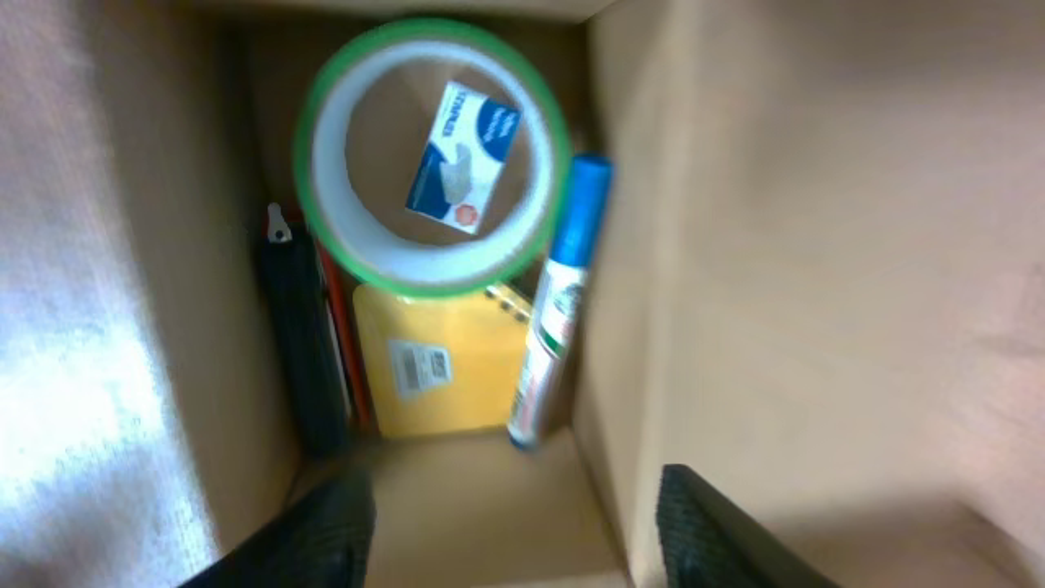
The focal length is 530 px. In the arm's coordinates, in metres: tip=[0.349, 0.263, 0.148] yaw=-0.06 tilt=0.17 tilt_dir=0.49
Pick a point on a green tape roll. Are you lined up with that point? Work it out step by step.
Green tape roll: at (412, 268)
Going straight down, the gripper lands at: (478, 294)
Gap right in the image ≈ -0.023 m
Gap up in the image ≈ 0.008 m
Image right, in the arm's axes = (cos(yaw), sin(yaw)) = (cos(-0.06), sin(-0.06)) = (0.998, -0.060)
Image up, in the arm's axes = (-sin(yaw), cos(yaw)) = (0.060, 0.998)
Move = gap right × image right + gap up × image up = -0.023 × (0.998, -0.060) + 0.008 × (0.060, 0.998) = (-0.022, 0.009) m
Target = tip + move = (0.349, 0.263) + (-0.022, 0.009) = (0.327, 0.272) m
Distance to move = √((-0.022)² + 0.009²) = 0.024 m
Lined up (within 0.02 m)? 0.024 ≥ 0.02, so no
